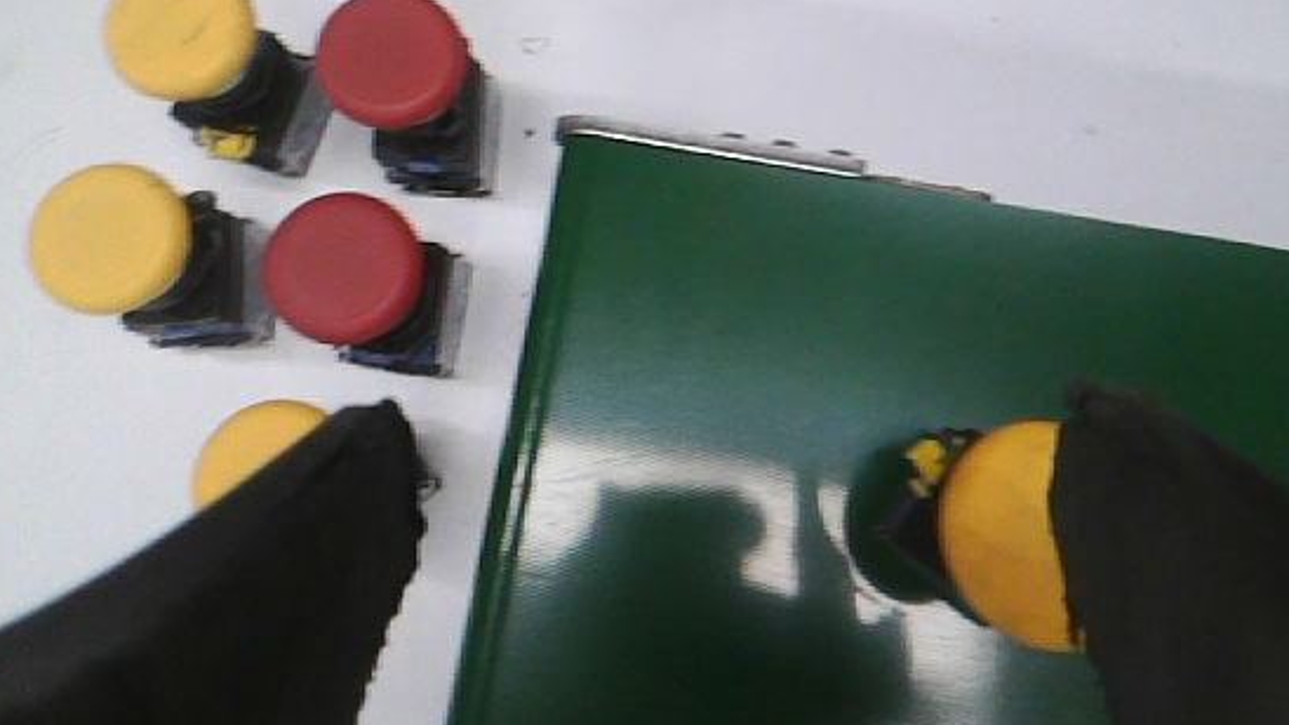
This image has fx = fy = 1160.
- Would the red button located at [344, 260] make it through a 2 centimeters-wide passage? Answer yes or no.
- No.
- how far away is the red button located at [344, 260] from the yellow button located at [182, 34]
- 7.4 centimeters.
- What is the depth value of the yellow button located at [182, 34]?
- 29.6 centimeters.
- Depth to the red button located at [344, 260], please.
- 28.2 centimeters.
